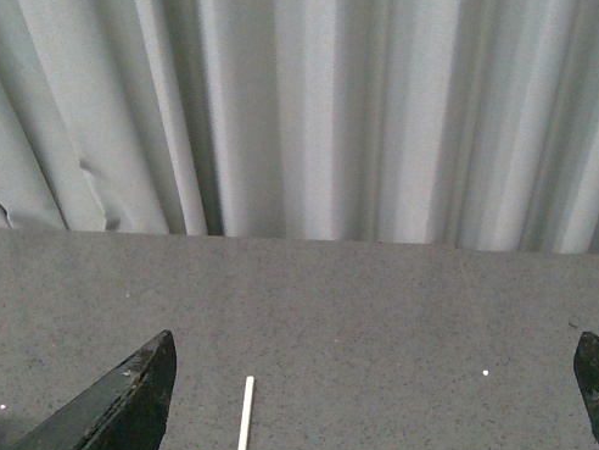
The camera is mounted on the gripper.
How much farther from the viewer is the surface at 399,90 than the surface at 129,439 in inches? about 20.9 inches
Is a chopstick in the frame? yes
